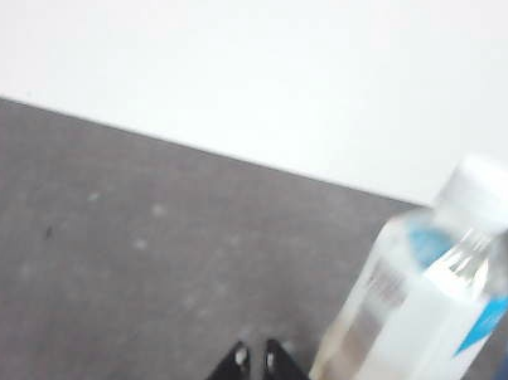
A puck slides from the white cap @ column 482, row 191 horizontally toward the left border of the image. Will it go over the image's central vertical line? yes
To tow the bottle @ column 429, row 298 toward the nearer side edge of the picture, do you pull it right? yes
Should a person facing the camera turn right to look at the bottle @ column 429, row 298? no
If the items were numbered upward starting from the bottom of the picture, which of the bottle @ column 429, row 298 or the white cap @ column 482, row 191 gets the smaller number? the bottle
